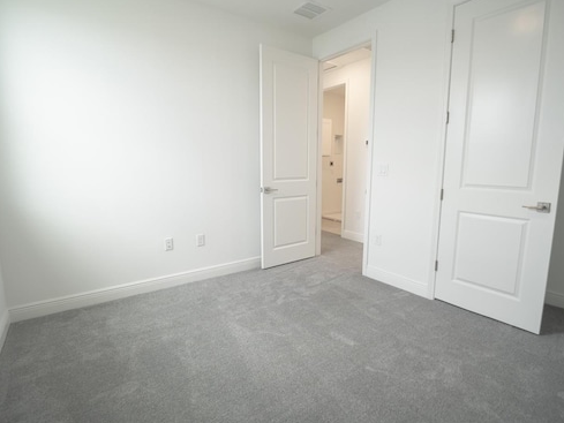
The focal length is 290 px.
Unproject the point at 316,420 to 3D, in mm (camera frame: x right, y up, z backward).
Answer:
(166, -991, -1418)

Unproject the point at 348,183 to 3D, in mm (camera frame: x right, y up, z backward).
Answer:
(1080, 450, -4689)

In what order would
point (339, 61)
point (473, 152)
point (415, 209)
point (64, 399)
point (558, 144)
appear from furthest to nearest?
point (339, 61), point (415, 209), point (473, 152), point (558, 144), point (64, 399)

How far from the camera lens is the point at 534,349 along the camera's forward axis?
192cm

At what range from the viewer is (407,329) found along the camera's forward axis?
7.13 feet

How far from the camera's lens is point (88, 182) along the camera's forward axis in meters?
2.41

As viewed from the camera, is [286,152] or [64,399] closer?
[64,399]

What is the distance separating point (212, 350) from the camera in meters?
1.94

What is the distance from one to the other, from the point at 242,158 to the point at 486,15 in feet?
7.82

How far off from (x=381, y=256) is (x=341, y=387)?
1.65 meters

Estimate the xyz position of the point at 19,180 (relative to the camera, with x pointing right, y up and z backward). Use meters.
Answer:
(-1.94, 0.23, -2.18)

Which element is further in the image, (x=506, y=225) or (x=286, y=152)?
(x=286, y=152)

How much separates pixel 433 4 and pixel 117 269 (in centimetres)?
353

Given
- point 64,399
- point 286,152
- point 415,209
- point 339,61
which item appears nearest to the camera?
point 64,399

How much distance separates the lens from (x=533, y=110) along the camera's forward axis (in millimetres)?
1970

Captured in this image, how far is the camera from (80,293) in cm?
249

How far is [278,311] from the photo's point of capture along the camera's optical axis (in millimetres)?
2435

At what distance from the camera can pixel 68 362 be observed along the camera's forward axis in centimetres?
183

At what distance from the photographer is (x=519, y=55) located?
199cm

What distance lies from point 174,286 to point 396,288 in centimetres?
217

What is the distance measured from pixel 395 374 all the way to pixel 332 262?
1930 mm

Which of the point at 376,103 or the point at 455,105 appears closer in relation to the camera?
the point at 455,105

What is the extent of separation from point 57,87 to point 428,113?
2.99m
